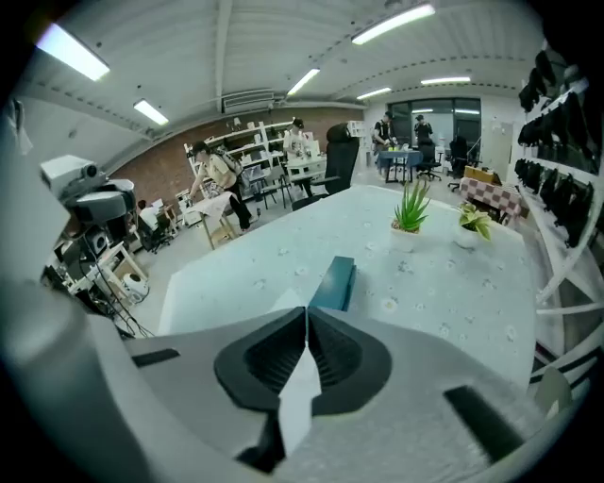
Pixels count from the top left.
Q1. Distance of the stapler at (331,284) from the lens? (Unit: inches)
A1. Its depth is about 6.2 inches.

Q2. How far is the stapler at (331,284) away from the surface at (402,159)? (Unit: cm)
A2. It comes to 360.6 centimetres.

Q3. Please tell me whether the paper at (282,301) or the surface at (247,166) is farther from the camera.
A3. I'd go with the surface at (247,166).

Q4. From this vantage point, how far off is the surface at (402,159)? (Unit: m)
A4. Estimated at 2.502 metres.

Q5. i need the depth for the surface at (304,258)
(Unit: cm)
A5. Its depth is about 27.8 centimetres.

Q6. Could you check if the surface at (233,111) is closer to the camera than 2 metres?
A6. No

